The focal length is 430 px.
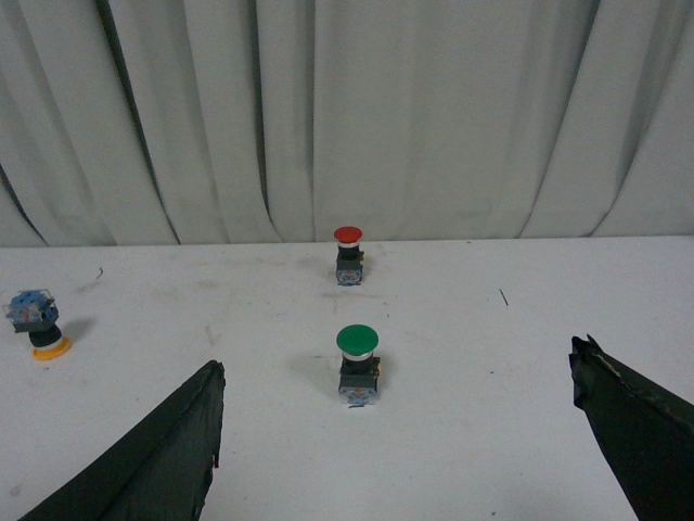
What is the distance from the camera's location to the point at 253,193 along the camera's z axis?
648mm

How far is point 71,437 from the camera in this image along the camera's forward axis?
400 millimetres

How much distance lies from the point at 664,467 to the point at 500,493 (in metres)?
0.309

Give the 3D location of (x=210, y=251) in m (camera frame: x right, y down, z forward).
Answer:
(-0.222, -0.024, 0.700)

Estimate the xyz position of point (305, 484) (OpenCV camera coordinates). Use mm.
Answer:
(-35, 180, 353)

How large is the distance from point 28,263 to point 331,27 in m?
0.595

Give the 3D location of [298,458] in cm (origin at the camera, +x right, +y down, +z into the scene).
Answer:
(-4.2, 16.7, 37.3)

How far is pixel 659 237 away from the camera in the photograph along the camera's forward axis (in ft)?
2.277

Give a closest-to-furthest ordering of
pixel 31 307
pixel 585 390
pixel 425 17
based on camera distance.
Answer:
pixel 585 390
pixel 31 307
pixel 425 17

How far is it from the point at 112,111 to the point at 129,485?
0.638 meters

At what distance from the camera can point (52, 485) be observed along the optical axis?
36.0cm

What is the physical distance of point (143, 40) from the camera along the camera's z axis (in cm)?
52.6

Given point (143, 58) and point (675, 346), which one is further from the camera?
point (143, 58)

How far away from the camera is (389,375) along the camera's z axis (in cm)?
45.4

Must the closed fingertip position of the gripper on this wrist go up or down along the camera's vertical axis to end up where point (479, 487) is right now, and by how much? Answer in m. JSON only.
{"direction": "down", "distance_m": 0.157}

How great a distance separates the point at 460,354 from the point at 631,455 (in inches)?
15.98

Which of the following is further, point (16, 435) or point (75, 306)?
point (75, 306)

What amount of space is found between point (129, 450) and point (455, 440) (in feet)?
1.194

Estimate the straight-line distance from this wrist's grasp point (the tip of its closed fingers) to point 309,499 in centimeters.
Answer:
29.4

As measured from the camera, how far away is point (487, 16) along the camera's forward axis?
1.672 feet

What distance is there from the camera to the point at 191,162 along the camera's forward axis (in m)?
0.623

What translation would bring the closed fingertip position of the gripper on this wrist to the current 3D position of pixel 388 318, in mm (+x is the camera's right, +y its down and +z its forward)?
(43, 43, 435)

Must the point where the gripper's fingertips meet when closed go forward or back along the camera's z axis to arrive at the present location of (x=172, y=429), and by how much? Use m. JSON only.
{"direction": "back", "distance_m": 0.026}

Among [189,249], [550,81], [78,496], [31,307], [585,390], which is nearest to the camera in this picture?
[78,496]

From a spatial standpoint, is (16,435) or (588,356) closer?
(588,356)

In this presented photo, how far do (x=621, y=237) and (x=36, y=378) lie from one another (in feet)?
2.737

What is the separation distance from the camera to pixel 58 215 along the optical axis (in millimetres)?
698
